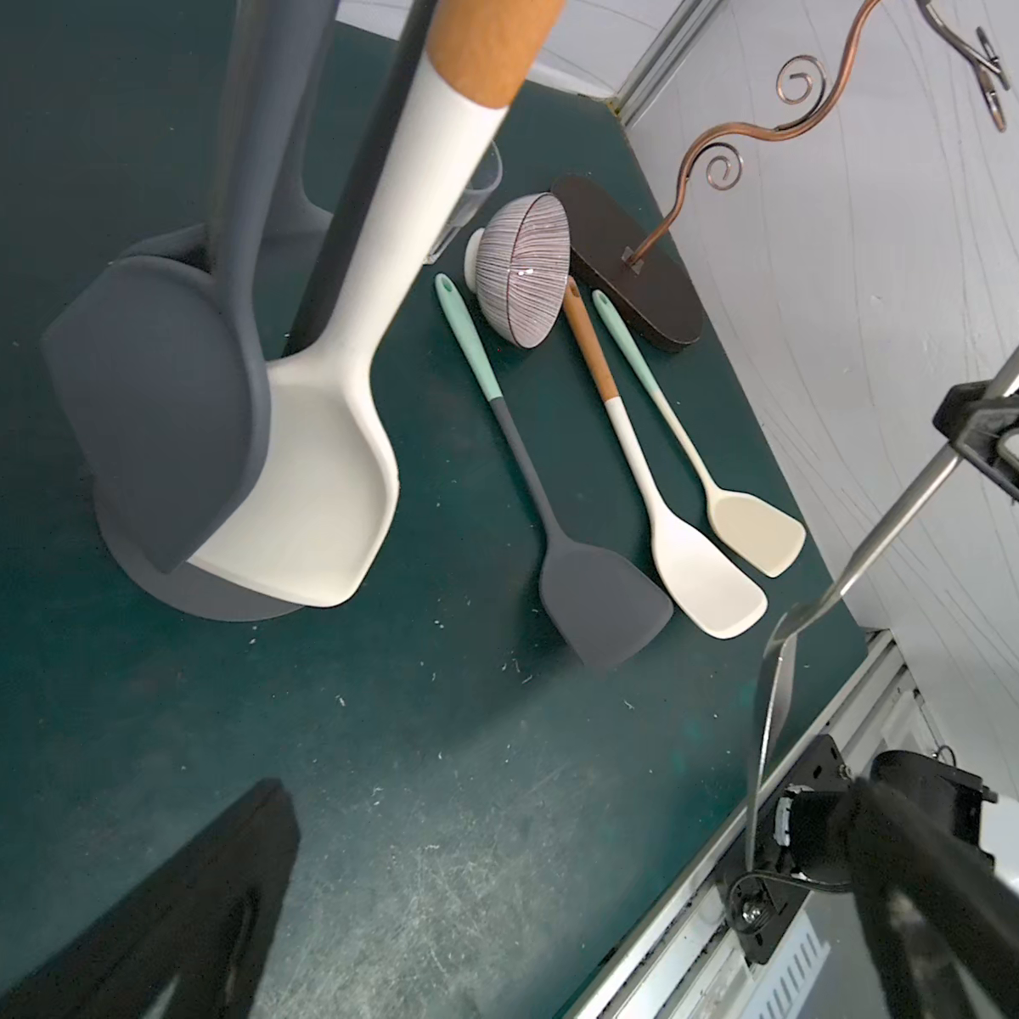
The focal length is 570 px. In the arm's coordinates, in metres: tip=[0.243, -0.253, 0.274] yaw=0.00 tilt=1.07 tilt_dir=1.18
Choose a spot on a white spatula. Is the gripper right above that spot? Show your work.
White spatula: at (310, 459)
Where the gripper would land: (272, 811)
Gap right in the image: about -0.036 m (measured in the arm's xy plane; from this camera angle, the point appears right of the landing spot)
Gap up in the image: about 0.107 m
Image right, in the arm's axes = (cos(yaw), sin(yaw)) = (cos(0.00), sin(0.00)) = (1.000, 0.000)
Image up, in the arm's axes = (-sin(yaw), cos(yaw)) = (0.000, 1.000)
Move = gap right * image right + gap up * image up = -0.036 * (1.000, 0.000) + 0.107 * (0.000, 1.000) = (-0.036, 0.107) m
New position = tip + move = (0.243, -0.253) + (-0.036, 0.107) = (0.207, -0.146) m
Length of the move = sqrt((-0.036)^2 + 0.107^2) = 0.113 m
Lined up (within 0.02 m)? 0.113 >= 0.02, so no
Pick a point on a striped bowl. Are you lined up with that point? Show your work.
Striped bowl: at (522, 264)
Where the gripper would land: (272, 811)
Gap right in the image: about 0.088 m
Gap up in the image: about 0.343 m
Image right, in the arm's axes = (cos(yaw), sin(yaw)) = (cos(0.00), sin(0.00)) = (1.000, 0.000)
Image up, in the arm's axes = (-sin(yaw), cos(yaw)) = (0.000, 1.000)
Move = gap right * image right + gap up * image up = 0.088 * (1.000, 0.000) + 0.343 * (0.000, 1.000) = (0.088, 0.343) m
New position = tip + move = (0.243, -0.253) + (0.088, 0.343) = (0.331, 0.090) m
Length of the move = sqrt(0.088^2 + 0.343^2) = 0.354 m
Lined up (within 0.02 m)? 0.354 >= 0.02, so no
